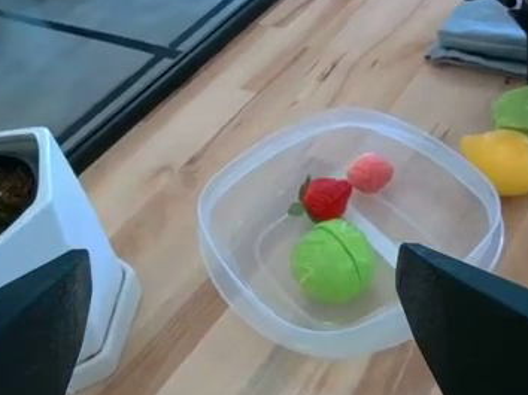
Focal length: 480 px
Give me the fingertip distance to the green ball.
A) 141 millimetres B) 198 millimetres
B) 198 millimetres

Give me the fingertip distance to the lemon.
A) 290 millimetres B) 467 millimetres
A) 290 millimetres

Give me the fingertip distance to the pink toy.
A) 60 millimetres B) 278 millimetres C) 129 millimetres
B) 278 millimetres

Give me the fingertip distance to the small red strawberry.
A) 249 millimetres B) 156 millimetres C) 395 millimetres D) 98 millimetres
A) 249 millimetres

